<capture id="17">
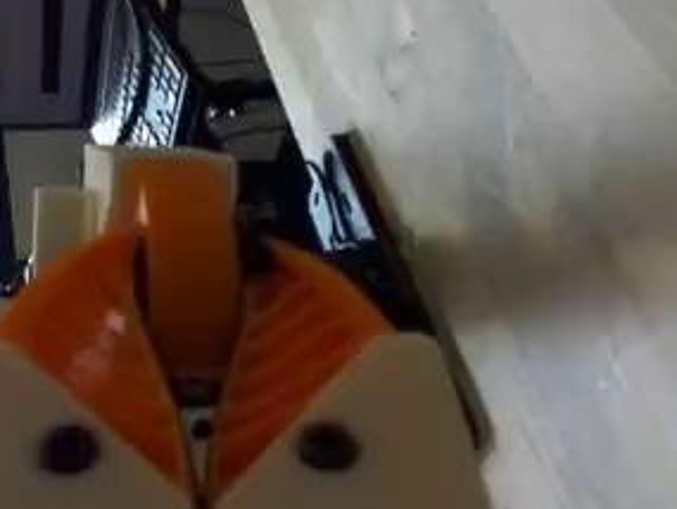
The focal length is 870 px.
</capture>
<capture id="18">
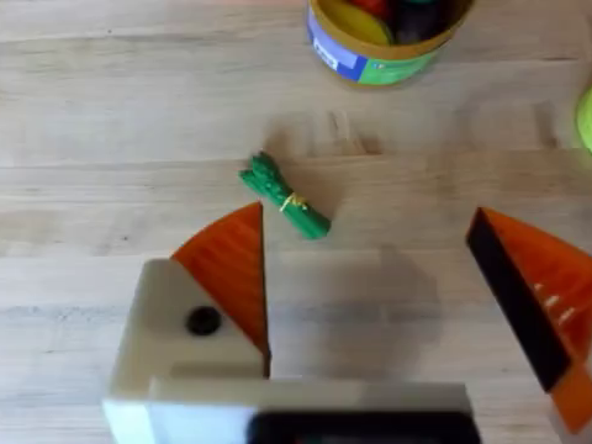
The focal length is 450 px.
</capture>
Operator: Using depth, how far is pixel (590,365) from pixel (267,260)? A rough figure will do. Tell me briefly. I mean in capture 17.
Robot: About 19 cm apart.
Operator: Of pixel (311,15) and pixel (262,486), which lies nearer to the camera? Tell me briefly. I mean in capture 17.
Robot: Pixel (262,486) is nearer.
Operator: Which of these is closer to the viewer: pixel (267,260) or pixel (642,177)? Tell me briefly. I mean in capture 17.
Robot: Pixel (267,260) is nearer.
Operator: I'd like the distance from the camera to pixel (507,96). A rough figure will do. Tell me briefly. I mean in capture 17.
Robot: Somewhere near 36 cm.
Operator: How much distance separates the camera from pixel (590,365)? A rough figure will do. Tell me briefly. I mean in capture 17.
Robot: I'd say 33 cm.
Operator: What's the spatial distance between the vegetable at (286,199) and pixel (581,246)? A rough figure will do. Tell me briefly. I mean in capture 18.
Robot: Close to 28 cm.
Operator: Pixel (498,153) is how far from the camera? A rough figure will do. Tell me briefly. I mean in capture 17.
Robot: Close to 37 cm.
